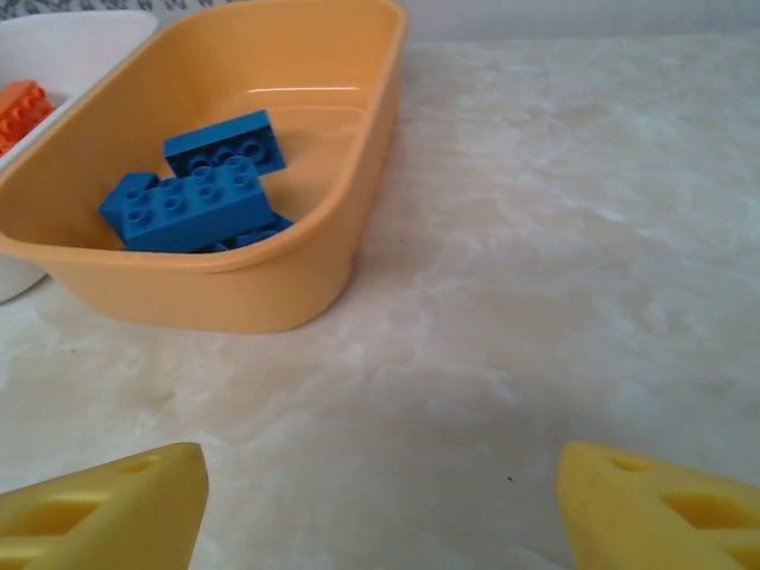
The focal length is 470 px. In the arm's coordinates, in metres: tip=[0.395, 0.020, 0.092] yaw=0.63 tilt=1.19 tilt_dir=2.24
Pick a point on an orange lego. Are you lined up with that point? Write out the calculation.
Orange lego: pixel (25, 106)
Going straight down, the gripper lands at: (411, 559)
Error right in the picture ≈ -0.250 m
Error up in the picture ≈ 0.275 m
Picture right, in the arm's axes = (cos(yaw), sin(yaw)) = (cos(0.63), sin(0.63)) = (0.808, 0.589)
Picture up, in the arm's axes = (-sin(yaw), cos(yaw)) = (-0.589, 0.808)
Move = error right × picture right + error up × picture up = -0.250 × (0.808, 0.589) + 0.275 × (-0.589, 0.808) = (-0.364, 0.075) m
New position = tip + move = (0.395, 0.020) + (-0.364, 0.075) = (0.031, 0.095) m
Length of the move = √((-0.364)² + 0.075²) = 0.372 m
Lined up (within 0.02 m)? 0.372 ≥ 0.02, so no
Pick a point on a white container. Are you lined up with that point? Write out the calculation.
White container: pixel (67, 50)
Going straight down, the gripper lands at: (411, 559)
Error right in the picture ≈ -0.248 m
Error up in the picture ≈ 0.348 m
Picture right, in the arm's axes = (cos(yaw), sin(yaw)) = (cos(0.63), sin(0.63)) = (0.808, 0.589)
Picture up, in the arm's axes = (-sin(yaw), cos(yaw)) = (-0.589, 0.808)
Move = error right × picture right + error up × picture up = -0.248 × (0.808, 0.589) + 0.348 × (-0.589, 0.808) = (-0.405, 0.135) m
New position = tip + move = (0.395, 0.020) + (-0.405, 0.135) = (-0.010, 0.155) m
Length of the move = √((-0.405)² + 0.135²) = 0.427 m
Lined up (within 0.02 m)? 0.427 ≥ 0.02, so no
